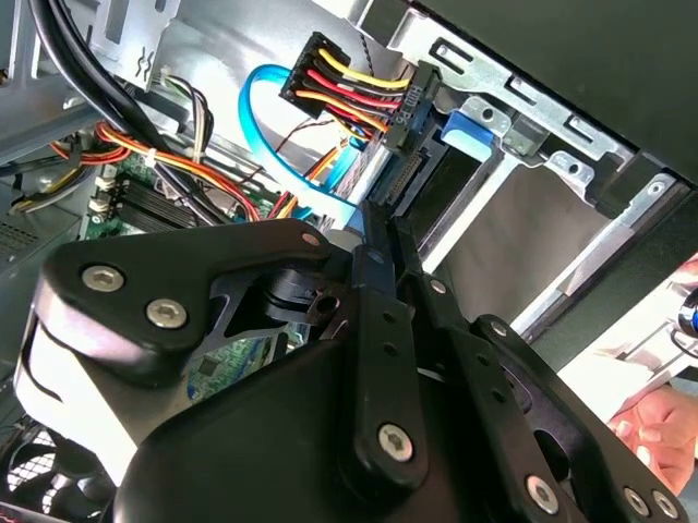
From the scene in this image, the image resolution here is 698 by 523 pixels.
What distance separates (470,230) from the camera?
0.983 ft

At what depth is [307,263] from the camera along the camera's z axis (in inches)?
4.21

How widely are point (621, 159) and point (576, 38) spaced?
4.3 cm

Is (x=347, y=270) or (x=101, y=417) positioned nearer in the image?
(x=101, y=417)

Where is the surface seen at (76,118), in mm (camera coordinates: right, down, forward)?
(-154, -80, 242)

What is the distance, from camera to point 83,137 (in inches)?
10.57

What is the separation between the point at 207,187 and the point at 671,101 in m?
0.251

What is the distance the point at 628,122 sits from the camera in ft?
0.397

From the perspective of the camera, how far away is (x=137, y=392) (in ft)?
0.226

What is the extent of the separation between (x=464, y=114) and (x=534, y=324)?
0.084 m

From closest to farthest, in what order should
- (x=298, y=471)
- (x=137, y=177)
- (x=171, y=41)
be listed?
(x=298, y=471)
(x=171, y=41)
(x=137, y=177)

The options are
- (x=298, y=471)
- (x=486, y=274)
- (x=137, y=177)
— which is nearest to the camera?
(x=298, y=471)

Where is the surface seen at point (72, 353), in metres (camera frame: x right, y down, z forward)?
(-0.044, 0.015, 0.068)

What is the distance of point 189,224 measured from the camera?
0.321 metres

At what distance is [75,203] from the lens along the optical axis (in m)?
0.336

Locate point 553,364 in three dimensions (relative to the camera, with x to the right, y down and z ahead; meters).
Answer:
(0.081, 0.042, 0.169)

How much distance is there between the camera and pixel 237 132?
0.305m

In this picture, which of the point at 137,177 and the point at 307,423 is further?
the point at 137,177

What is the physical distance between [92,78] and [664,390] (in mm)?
496

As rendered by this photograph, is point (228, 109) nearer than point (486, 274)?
No

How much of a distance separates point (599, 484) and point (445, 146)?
0.106 metres

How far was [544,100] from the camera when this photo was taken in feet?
0.404
